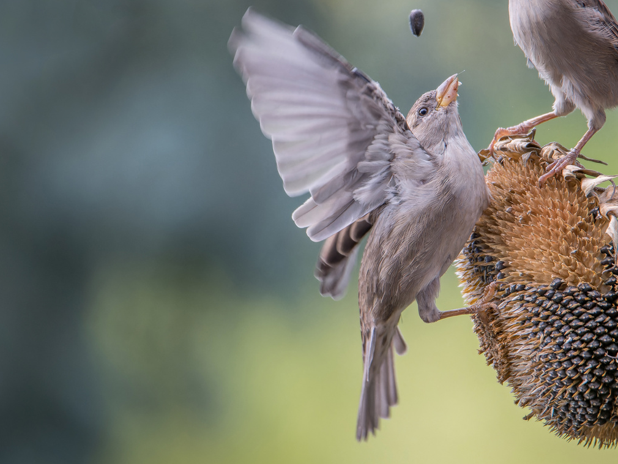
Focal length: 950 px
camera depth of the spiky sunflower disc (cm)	36.7
